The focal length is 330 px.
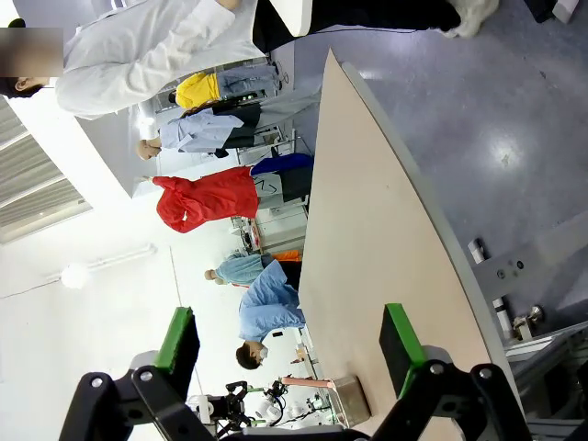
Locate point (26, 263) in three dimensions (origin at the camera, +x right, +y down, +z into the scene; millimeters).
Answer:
(-4542, 633, 4278)

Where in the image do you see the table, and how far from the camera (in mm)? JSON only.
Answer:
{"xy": [377, 247], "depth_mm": 395}

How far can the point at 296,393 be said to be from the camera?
423.5 cm

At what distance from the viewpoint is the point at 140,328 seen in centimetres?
444.4

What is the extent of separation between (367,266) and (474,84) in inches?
40.23

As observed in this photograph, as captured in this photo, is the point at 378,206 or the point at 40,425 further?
the point at 40,425

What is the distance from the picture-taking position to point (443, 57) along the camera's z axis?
1.160 m

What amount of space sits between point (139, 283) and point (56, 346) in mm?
1752

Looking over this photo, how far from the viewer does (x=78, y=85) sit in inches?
29.25

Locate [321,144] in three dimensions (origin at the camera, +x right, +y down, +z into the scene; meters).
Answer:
(0.038, -0.121, 0.489)

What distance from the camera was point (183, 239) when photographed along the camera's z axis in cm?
537.2

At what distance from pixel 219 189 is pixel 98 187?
8.606ft

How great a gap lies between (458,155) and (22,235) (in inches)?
238.61

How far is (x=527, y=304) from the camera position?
40.47 inches

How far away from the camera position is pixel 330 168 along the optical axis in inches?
19.22

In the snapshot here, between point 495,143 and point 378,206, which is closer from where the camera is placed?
point 378,206

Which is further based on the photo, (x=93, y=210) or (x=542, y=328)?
(x=93, y=210)

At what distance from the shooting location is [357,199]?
41.4cm
